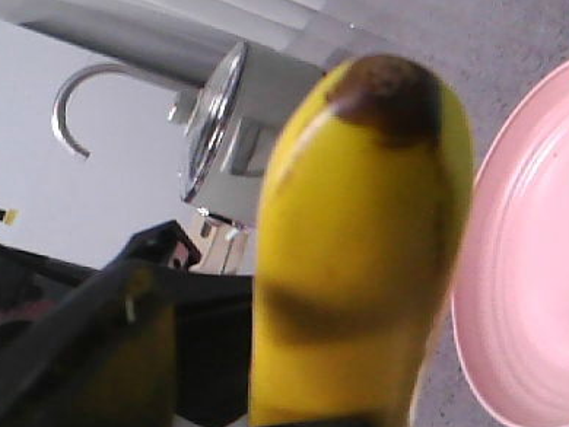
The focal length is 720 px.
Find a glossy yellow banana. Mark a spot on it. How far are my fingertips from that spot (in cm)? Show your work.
Where the fingertips would meet: at (388, 307), depth ≈ 11.7 cm
Glossy yellow banana: at (366, 191), depth ≈ 10.2 cm
Forward = object depth - fingertip depth = 10.2 - 11.7 = -1.5 cm
Right of the fingertips ≈ -0.3 cm
Down from the fingertips ≈ -2.0 cm
Straight-line distance = √(forward² + right² + down²) = √((-1.5)² + (-0.3)² + (-2.0)²) = 2.5 cm
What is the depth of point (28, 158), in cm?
172.1
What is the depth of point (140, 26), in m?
1.639
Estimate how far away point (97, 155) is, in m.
1.749
